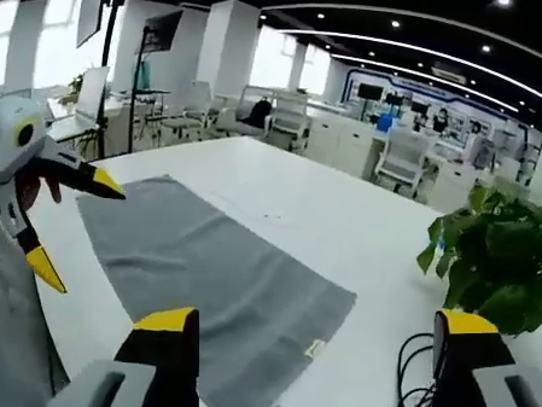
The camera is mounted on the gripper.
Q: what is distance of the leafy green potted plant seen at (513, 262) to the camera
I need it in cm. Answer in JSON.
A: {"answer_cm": 24.5}
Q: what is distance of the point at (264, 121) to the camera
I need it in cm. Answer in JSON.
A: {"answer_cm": 291.4}
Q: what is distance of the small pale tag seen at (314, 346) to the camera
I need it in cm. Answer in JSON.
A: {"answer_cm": 35.3}
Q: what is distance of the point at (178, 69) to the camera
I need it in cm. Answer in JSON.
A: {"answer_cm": 445.9}
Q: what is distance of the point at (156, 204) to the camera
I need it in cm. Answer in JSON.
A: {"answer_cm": 66.1}
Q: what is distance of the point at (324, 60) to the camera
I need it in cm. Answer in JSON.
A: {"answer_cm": 593.0}
